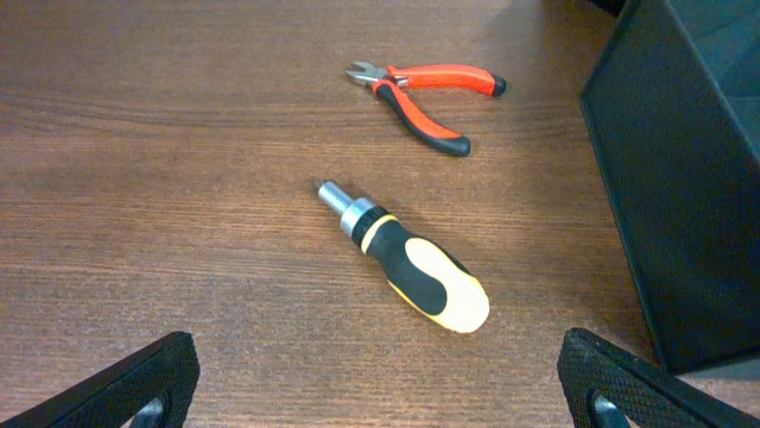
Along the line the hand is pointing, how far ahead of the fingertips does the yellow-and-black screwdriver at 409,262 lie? ~3.1 in.
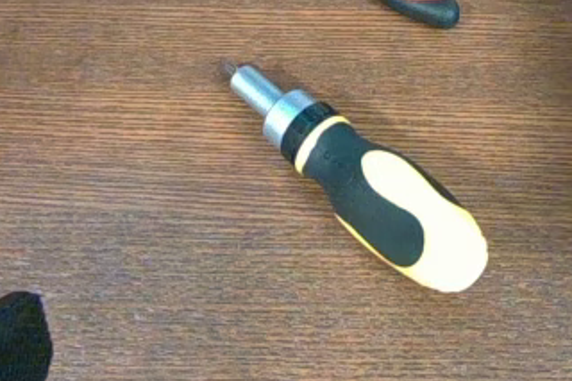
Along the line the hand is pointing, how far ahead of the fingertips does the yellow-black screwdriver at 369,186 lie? ~3.1 in.
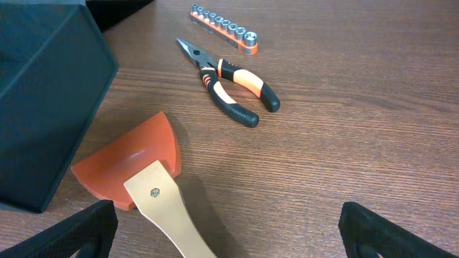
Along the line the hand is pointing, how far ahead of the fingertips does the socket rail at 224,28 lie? ~10.1 in.
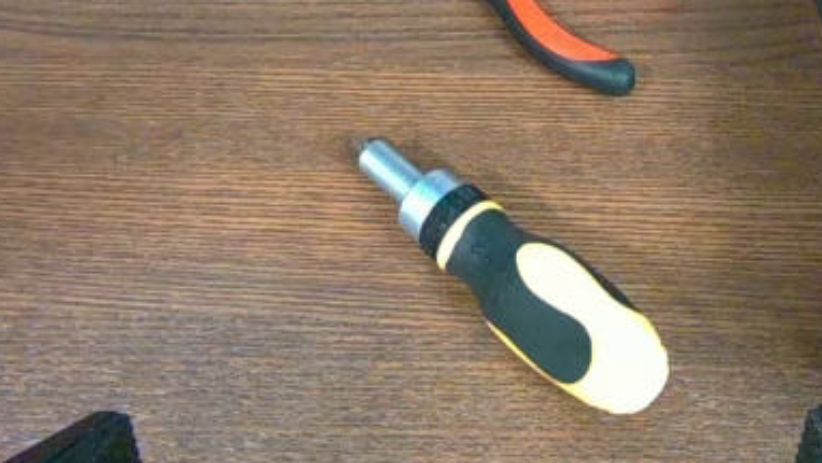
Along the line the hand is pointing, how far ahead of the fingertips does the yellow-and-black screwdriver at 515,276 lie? ~3.2 in.
